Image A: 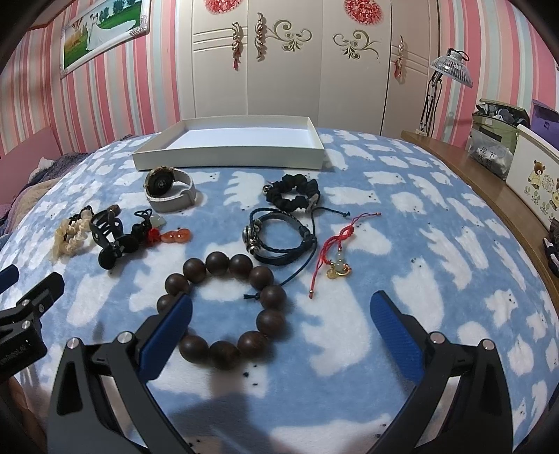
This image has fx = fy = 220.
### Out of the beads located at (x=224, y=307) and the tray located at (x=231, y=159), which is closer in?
Going with the beads.

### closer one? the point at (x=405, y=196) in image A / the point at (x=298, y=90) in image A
It looks like the point at (x=405, y=196) in image A is nearer.

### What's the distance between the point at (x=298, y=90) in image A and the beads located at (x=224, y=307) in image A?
About 1.19 m.

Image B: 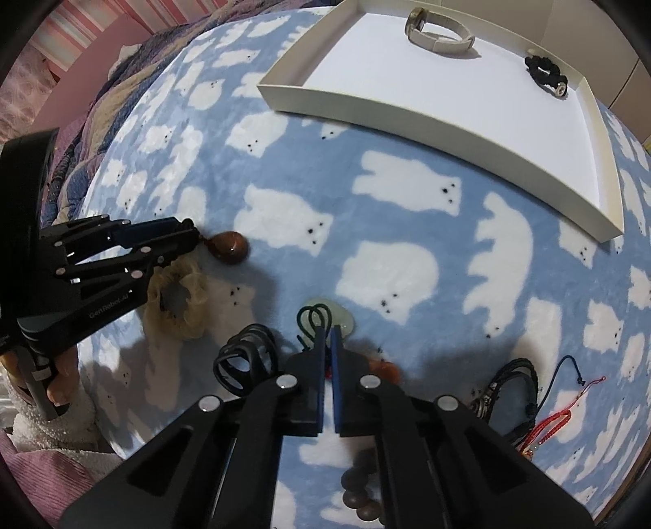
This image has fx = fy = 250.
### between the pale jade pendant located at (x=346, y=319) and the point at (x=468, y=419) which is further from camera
The pale jade pendant located at (x=346, y=319) sits farther back.

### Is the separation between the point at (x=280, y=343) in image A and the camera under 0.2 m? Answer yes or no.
Yes.

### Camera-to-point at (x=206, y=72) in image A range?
0.90 m, roughly.

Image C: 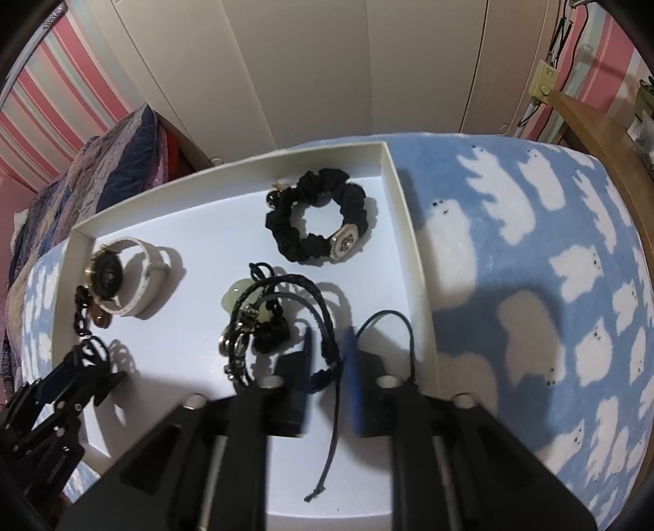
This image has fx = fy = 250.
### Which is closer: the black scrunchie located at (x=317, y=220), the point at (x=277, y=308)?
The point at (x=277, y=308), I think.

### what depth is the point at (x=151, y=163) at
I'd estimate 0.63 m.

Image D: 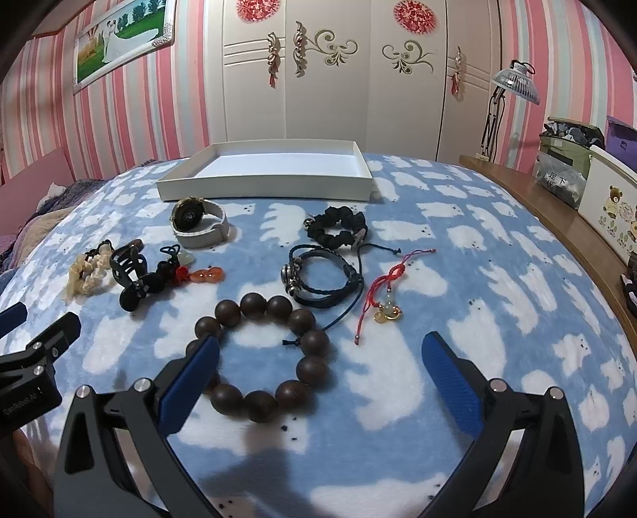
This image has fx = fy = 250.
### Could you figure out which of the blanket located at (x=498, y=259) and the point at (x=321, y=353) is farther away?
The blanket located at (x=498, y=259) is more distant.

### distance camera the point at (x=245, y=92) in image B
0.21 m or so.

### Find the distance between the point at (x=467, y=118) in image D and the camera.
Its depth is about 0.98 m.

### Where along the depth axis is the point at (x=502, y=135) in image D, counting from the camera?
About 0.97 m.

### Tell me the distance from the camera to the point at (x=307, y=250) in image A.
Roughly 0.19 m.

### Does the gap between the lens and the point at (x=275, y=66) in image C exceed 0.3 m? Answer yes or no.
Yes.

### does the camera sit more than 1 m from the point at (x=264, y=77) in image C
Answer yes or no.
No.

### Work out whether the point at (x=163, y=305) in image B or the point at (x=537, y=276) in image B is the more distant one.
The point at (x=163, y=305) in image B is the farther one.

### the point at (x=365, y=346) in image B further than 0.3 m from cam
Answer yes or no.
No.

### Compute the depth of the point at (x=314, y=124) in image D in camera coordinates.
The depth is 1.07 m.

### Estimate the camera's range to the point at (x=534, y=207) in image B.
Maybe 0.14 m.

